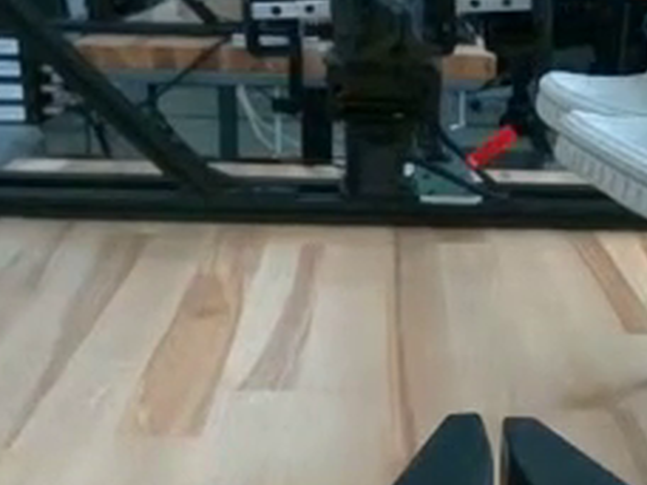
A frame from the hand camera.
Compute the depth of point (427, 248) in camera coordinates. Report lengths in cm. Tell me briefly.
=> The depth of point (427, 248) is 70.8cm.
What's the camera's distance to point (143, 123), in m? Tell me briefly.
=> Point (143, 123) has a depth from the camera of 0.745m.
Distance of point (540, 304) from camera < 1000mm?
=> Yes
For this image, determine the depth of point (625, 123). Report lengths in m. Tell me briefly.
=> Relative to the camera, point (625, 123) sits at a depth of 0.330m.
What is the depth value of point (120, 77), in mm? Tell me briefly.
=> Point (120, 77) has a depth from the camera of 1758mm.
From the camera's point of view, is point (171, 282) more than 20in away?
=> Yes
